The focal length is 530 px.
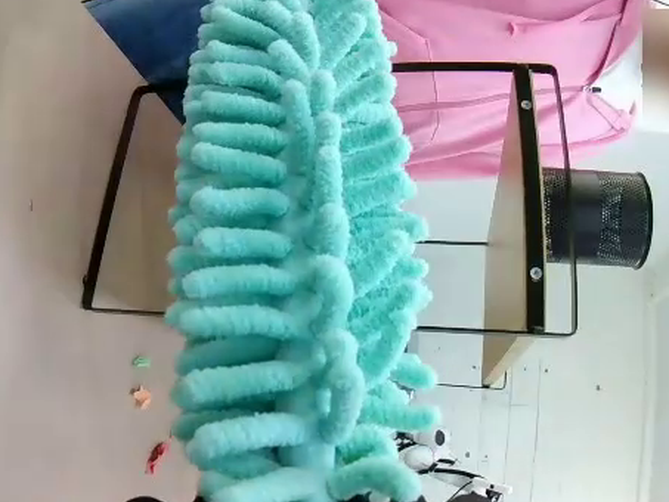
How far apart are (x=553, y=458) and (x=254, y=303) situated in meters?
4.047

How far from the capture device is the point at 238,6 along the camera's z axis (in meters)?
0.136

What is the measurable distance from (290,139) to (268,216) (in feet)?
0.064

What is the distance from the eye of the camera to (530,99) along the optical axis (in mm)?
372

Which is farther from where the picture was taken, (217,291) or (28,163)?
(28,163)

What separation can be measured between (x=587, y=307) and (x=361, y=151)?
13.933 ft

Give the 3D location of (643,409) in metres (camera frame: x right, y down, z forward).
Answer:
(2.337, 1.121, 3.423)

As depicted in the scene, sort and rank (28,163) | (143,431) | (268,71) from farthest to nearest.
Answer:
(143,431)
(28,163)
(268,71)

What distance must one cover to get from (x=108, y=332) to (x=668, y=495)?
3.755 m

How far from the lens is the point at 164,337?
1.679 feet

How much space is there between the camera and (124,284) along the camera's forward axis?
1.456ft

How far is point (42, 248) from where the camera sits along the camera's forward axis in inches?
13.39

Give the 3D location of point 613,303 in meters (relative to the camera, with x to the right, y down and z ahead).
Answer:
(2.213, 0.365, 3.824)

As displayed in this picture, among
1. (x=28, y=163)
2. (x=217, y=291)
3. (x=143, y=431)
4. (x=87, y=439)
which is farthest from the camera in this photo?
(x=143, y=431)

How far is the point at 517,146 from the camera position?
1.235 feet

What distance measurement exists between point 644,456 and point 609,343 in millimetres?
917

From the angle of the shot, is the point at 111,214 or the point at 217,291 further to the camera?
the point at 111,214

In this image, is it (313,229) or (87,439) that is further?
(87,439)

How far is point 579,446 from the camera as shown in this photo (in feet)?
11.394

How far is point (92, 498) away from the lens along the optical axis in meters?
0.371

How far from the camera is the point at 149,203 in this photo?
489 millimetres

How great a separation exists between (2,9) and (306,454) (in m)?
0.357

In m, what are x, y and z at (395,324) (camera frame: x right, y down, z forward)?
(0.014, 0.017, 0.121)
